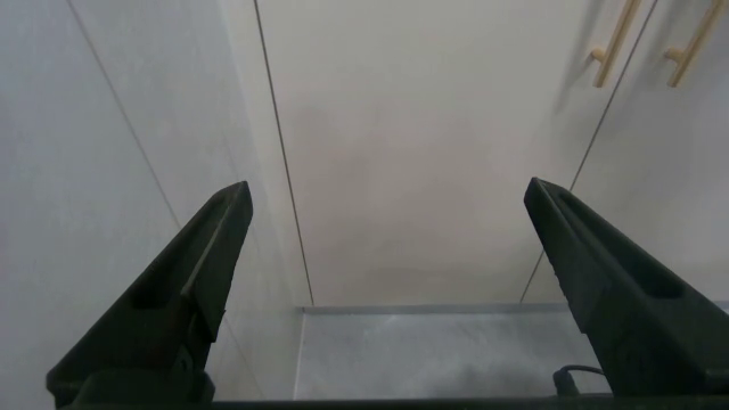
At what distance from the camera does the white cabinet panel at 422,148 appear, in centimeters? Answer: 45.7
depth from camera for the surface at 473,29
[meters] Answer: 0.360
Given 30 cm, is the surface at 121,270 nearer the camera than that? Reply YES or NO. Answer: YES
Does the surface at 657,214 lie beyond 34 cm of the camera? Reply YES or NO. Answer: YES
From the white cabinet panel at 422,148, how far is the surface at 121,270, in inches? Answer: 13.8
